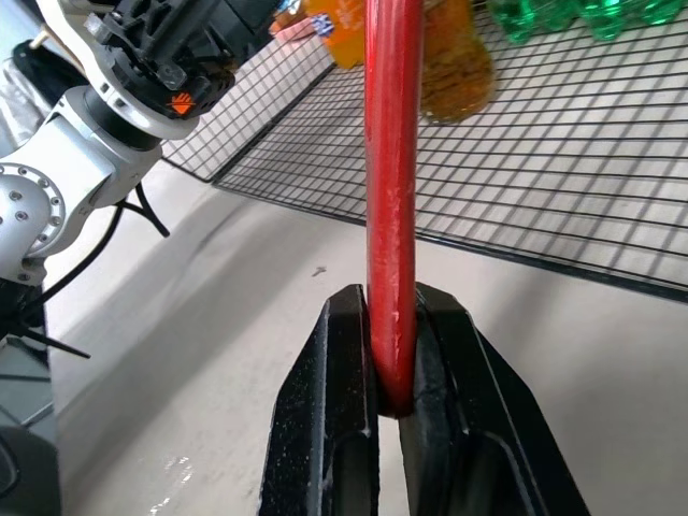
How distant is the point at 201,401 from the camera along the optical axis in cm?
22.0

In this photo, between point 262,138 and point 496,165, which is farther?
point 262,138

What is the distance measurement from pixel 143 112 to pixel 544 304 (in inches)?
8.58

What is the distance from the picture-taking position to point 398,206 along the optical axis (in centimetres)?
6.5

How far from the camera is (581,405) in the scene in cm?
12.7

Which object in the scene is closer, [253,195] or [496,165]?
[496,165]

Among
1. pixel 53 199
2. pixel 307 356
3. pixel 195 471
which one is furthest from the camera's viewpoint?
pixel 53 199

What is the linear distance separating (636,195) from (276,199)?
0.761 feet

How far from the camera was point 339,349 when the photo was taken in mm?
68

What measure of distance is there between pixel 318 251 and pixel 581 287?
0.143 meters

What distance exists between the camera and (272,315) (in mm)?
236

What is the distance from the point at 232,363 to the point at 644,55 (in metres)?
0.273

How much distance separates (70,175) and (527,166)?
247 millimetres

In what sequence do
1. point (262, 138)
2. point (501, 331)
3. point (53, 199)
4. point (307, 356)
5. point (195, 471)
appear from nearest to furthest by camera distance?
point (307, 356)
point (501, 331)
point (195, 471)
point (53, 199)
point (262, 138)

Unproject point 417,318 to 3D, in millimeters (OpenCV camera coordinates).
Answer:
(14, 11, 77)

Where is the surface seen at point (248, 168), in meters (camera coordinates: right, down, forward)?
(-0.087, -0.084, 0.398)

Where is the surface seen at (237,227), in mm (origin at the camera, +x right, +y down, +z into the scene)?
(-81, -24, 330)

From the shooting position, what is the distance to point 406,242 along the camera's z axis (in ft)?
0.215

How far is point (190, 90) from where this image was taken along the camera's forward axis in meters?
0.233

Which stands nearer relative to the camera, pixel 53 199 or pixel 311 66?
pixel 53 199

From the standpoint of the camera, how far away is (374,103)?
0.064m

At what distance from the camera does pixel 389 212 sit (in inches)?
2.55

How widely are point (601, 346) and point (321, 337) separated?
0.360 feet
